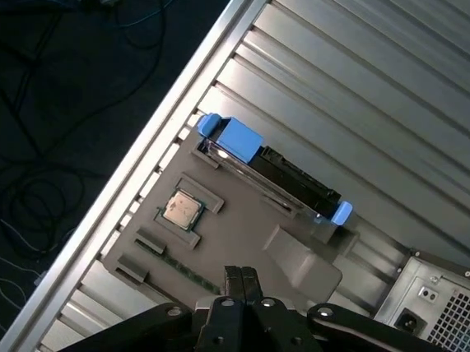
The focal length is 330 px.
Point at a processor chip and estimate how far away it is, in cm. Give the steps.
Position in the image: (182, 210)
Edge pixels: (174, 224), (191, 195)
Apparent size = sqrt((191 - 174)**2 + (224 - 195)**2) = 34 px
Actual size ~ 3.6 cm
Distance = focal length * actual size / apparent size = 330 * 3.6 / 34 = 34.9 cm
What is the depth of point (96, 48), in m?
1.206
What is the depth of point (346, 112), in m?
0.382
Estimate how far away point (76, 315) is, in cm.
36.4
